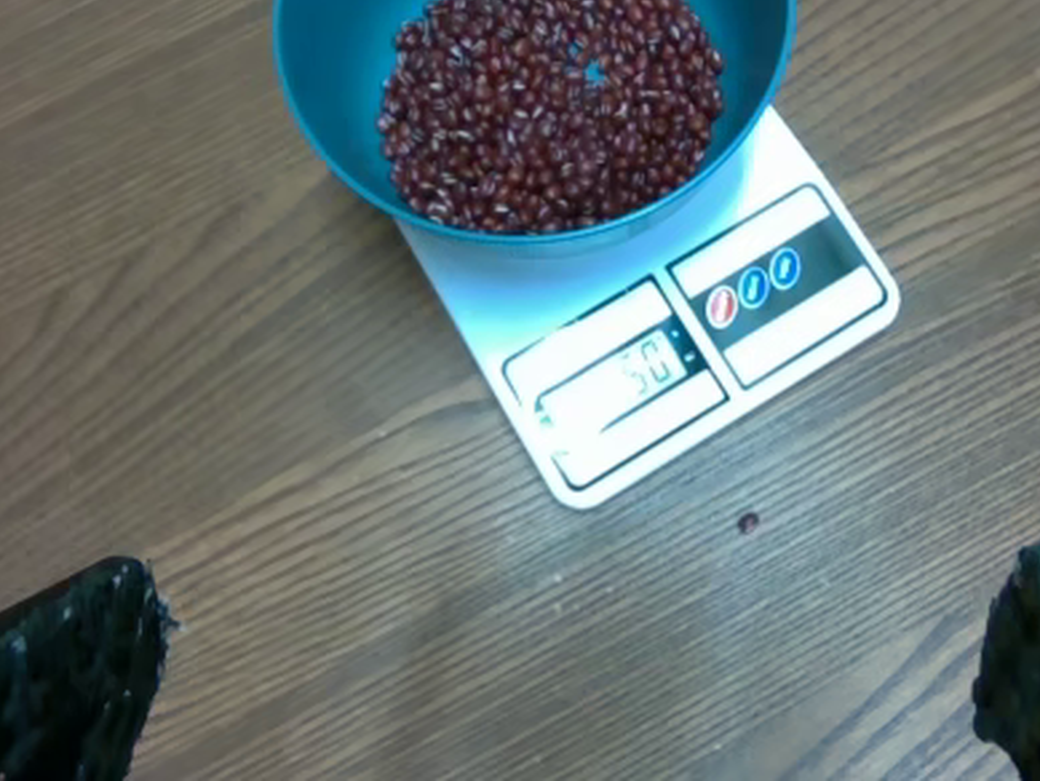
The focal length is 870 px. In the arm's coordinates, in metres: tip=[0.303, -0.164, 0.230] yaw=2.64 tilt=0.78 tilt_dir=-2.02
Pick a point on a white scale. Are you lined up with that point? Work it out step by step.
White scale: at (814, 314)
Where the gripper would land if lowered straight down: (613, 596)
Offset right in the picture ~ 0.077 m
Offset up in the picture ~ 0.101 m
Picture right, in the arm's axes = (cos(yaw), sin(yaw)) = (cos(2.64), sin(2.64)) = (-0.877, 0.481)
Picture up, in the arm's axes = (-sin(yaw), cos(yaw)) = (-0.481, -0.877)
Move = offset right * picture right + offset up * picture up = 0.077 * (-0.877, 0.481) + 0.101 * (-0.481, -0.877) = (-0.116, -0.052) m
Goal = tip + move = (0.303, -0.164) + (-0.116, -0.052) = (0.187, -0.216) m
Length of the move = sqrt((-0.116)**2 + (-0.052)**2) = 0.127 m
Lined up (within 0.02 m)? 0.127 >= 0.02, so no
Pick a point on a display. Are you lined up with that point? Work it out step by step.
Display: at (624, 375)
Where the gripper would land if lowered straight down: (613, 596)
Offset right in the picture ~ 0.005 m
Offset up in the picture ~ 0.078 m
Picture right, in the arm's axes = (cos(yaw), sin(yaw)) = (cos(2.64), sin(2.64)) = (-0.877, 0.481)
Picture up, in the arm's axes = (-sin(yaw), cos(yaw)) = (-0.481, -0.877)
Move = offset right * picture right + offset up * picture up = 0.005 * (-0.877, 0.481) + 0.078 * (-0.481, -0.877) = (-0.042, -0.066) m
Goal = tip + move = (0.303, -0.164) + (-0.042, -0.066) = (0.261, -0.230) m
Length of the move = sqrt((-0.042)**2 + (-0.066)**2) = 0.078 m
Lined up (within 0.02 m)? 0.078 >= 0.02, so no
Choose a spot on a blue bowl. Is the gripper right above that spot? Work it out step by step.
Blue bowl: at (322, 4)
Where the gripper would land if lowered straight down: (613, 596)
Offset right in the picture ~ -0.098 m
Offset up in the picture ~ 0.193 m
Picture right, in the arm's axes = (cos(yaw), sin(yaw)) = (cos(2.64), sin(2.64)) = (-0.877, 0.481)
Picture up, in the arm's axes = (-sin(yaw), cos(yaw)) = (-0.481, -0.877)
Move = offset right * picture right + offset up * picture up = -0.098 * (-0.877, 0.481) + 0.193 * (-0.481, -0.877) = (-0.007, -0.216) m
Goal = tip + move = (0.303, -0.164) + (-0.007, -0.216) = (0.296, -0.380) m
Length of the move = sqrt((-0.007)**2 + (-0.216)**2) = 0.216 m
Lined up (within 0.02 m)? 0.216 >= 0.02, so no
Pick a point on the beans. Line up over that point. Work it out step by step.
Beans: at (549, 86)
Where the gripper would land if lowered straight down: (613, 596)
Offset right in the picture ~ -0.022 m
Offset up in the picture ~ 0.179 m
Picture right, in the arm's axes = (cos(yaw), sin(yaw)) = (cos(2.64), sin(2.64)) = (-0.877, 0.481)
Picture up, in the arm's axes = (-sin(yaw), cos(yaw)) = (-0.481, -0.877)
Move = offset right * picture right + offset up * picture up = -0.022 * (-0.877, 0.481) + 0.179 * (-0.481, -0.877) = (-0.067, -0.168) m
Goal = tip + move = (0.303, -0.164) + (-0.067, -0.168) = (0.236, -0.332) m
Length of the move = sqrt((-0.067)**2 + (-0.168)**2) = 0.181 m
Lined up to begin with (within 0.02 m)? 0.181 >= 0.02, so no
